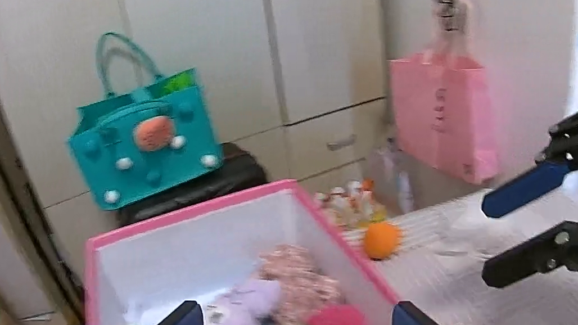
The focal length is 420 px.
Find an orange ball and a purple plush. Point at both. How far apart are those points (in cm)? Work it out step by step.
Orange ball: at (381, 240), depth ≈ 44.9 cm
Purple plush: at (238, 319), depth ≈ 31.8 cm
Gap in the image plane ≈ 14.8 cm
Depth gap = 44.9 − 31.8 = 13.1 cm
Distance = √(gap in the image plane² + depth gap²) = √(14.8² + 13.1²) = 19.8 cm
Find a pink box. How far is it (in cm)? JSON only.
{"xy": [232, 207], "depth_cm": 39.9}
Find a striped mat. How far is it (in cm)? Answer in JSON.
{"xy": [541, 314], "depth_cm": 36.4}
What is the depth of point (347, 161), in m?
1.332
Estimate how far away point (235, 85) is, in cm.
104.7
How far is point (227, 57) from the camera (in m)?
0.999
